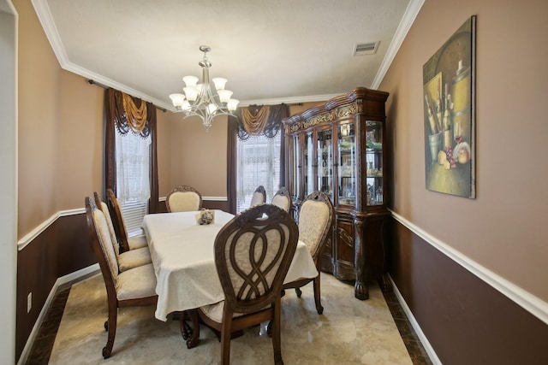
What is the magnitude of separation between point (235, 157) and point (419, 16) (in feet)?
10.4

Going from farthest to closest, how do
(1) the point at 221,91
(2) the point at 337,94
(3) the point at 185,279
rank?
(2) the point at 337,94 > (1) the point at 221,91 > (3) the point at 185,279

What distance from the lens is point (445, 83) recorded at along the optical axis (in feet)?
4.64

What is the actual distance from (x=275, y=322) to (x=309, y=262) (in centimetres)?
52

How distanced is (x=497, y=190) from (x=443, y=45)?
0.96m

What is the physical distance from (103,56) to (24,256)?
83.9 inches

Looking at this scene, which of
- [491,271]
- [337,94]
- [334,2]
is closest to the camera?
[491,271]

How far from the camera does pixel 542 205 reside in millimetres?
823

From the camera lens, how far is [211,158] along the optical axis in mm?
4465

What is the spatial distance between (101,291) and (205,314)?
188 centimetres

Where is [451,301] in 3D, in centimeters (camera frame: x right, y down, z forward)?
(104, 70, 142)

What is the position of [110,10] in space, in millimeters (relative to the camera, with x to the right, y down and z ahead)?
(-1299, -1371, 1924)

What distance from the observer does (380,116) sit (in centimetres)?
263

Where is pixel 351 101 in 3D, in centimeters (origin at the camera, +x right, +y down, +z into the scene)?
(84, -88, 261)

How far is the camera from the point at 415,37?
1.93 meters

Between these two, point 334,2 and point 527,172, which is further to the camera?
point 334,2

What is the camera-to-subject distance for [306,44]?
240cm

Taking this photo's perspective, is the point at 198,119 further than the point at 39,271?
Yes

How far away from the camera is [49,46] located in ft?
7.55

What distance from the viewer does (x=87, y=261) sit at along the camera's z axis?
3.09m

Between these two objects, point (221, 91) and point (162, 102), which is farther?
point (162, 102)

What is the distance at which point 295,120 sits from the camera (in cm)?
349

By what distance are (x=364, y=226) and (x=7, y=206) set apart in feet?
9.19
